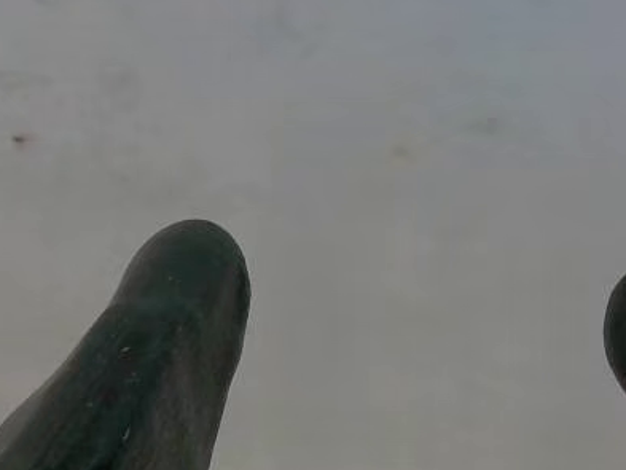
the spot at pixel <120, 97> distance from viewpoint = 541 mm
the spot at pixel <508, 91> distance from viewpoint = 512 mm
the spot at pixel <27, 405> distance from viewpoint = 67 mm
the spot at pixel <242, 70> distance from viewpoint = 523 mm
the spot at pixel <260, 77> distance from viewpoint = 524 mm
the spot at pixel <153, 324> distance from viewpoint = 74 mm
